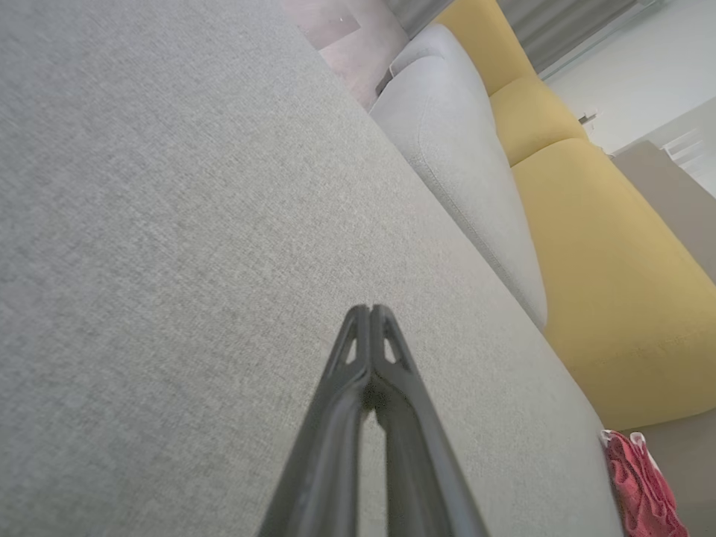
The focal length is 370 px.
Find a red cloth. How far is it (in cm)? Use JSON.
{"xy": [645, 494], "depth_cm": 45.5}
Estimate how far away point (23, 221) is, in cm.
11.4
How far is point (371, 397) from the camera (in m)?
0.08
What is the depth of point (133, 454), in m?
0.12
